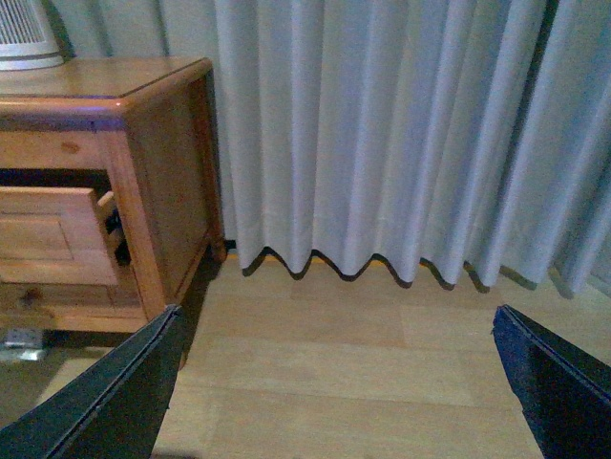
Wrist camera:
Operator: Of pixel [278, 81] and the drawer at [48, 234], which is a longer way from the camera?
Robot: pixel [278, 81]
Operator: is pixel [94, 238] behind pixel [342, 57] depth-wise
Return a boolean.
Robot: false
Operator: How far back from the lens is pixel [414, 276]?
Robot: 95.0cm
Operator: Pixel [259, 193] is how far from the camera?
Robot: 90.0cm
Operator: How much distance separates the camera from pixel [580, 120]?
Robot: 74.7cm
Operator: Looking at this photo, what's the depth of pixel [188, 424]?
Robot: 64.1cm
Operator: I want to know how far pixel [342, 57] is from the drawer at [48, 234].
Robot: 59.3cm
